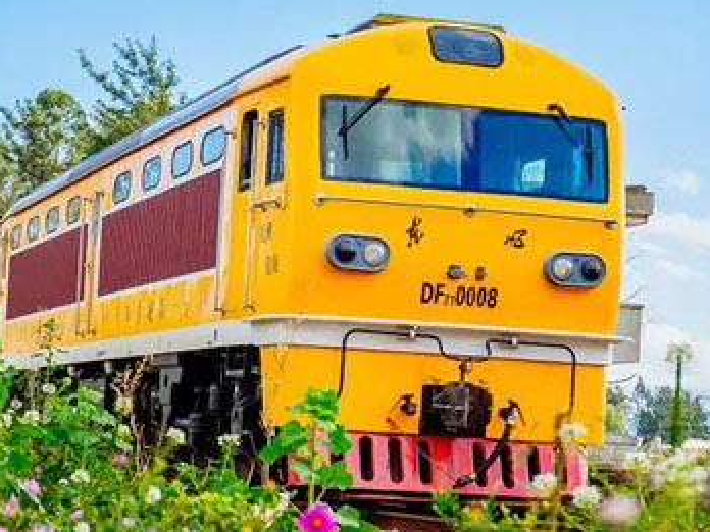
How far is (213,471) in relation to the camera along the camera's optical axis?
9.62 m

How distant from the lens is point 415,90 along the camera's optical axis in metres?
11.5

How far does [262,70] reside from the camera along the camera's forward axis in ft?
39.3

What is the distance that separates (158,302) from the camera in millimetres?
13510

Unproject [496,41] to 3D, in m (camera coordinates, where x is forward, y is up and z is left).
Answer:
(11.87, 1.53, -0.97)

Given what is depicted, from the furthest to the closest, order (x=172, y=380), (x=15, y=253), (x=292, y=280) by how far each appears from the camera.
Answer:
1. (x=15, y=253)
2. (x=172, y=380)
3. (x=292, y=280)

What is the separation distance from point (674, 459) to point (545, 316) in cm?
615

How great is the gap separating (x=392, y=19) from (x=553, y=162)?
60.3 inches

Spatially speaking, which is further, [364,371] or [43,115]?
[43,115]

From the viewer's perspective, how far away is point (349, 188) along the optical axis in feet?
36.6

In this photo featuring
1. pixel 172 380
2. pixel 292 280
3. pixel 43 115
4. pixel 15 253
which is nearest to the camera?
pixel 292 280

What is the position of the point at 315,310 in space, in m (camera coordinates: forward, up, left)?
(11.04, -0.29, 0.25)

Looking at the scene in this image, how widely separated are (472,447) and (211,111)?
10.7 ft

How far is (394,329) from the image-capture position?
11.2m

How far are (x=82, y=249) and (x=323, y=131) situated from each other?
18.9 ft

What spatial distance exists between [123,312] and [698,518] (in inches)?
356

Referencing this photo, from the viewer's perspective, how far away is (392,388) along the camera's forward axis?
11.2 m

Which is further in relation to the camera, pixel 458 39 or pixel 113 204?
pixel 113 204

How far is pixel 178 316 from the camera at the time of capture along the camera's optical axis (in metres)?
12.9

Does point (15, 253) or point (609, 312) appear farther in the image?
point (15, 253)

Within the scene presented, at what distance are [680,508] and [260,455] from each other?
4.09 metres

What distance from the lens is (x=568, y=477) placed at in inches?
442

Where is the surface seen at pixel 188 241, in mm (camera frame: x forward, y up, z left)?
(12890, 182, 1235)
